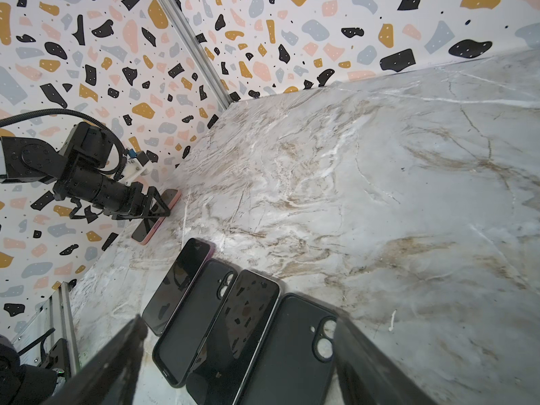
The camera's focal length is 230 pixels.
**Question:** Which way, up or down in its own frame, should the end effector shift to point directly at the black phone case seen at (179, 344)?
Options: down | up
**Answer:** down

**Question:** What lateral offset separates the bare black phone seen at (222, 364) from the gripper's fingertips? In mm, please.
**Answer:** 17 millimetres to the left

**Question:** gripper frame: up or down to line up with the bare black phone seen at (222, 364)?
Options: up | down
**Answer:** down

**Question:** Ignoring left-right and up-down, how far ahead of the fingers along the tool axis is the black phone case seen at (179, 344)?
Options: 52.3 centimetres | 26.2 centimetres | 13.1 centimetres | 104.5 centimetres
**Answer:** 13.1 centimetres

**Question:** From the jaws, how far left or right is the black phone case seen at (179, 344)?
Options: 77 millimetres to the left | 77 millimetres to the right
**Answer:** 77 millimetres to the left

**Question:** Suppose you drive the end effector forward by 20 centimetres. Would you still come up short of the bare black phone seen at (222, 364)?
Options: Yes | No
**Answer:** No

